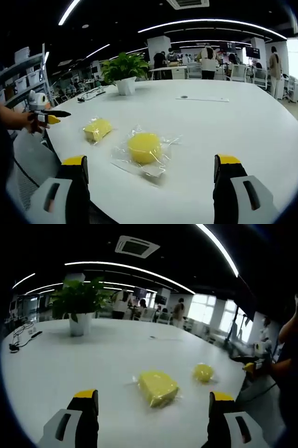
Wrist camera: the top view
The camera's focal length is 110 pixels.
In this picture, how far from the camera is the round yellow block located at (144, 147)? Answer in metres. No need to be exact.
0.23

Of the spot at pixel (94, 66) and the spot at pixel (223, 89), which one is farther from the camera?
spot at pixel (94, 66)

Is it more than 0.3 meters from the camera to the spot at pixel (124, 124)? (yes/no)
yes

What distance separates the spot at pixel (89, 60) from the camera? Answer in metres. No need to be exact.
4.90

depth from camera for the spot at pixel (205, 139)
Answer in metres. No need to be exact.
0.26

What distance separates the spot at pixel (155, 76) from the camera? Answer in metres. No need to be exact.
3.85

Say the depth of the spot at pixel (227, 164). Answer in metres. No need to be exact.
0.07

